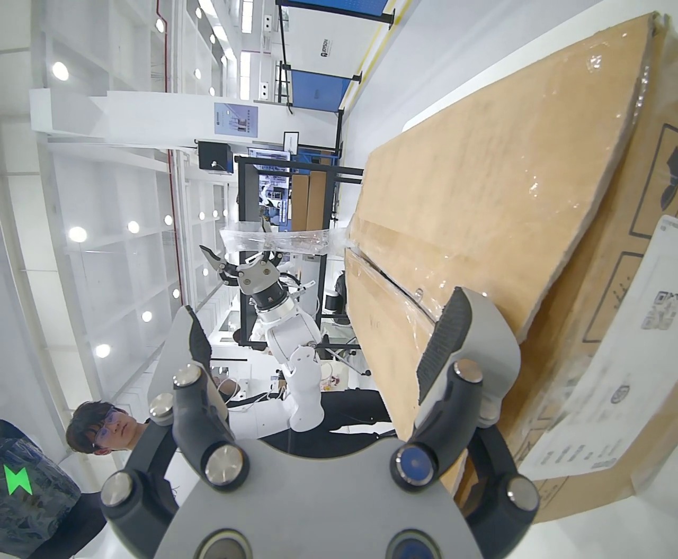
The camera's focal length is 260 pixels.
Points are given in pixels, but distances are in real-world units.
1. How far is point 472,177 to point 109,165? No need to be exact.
~5514 mm.
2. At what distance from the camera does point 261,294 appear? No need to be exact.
~460 mm.
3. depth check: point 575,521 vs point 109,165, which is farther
Point 109,165.
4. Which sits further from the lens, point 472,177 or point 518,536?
Point 472,177.
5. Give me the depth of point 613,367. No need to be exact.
~98 mm.
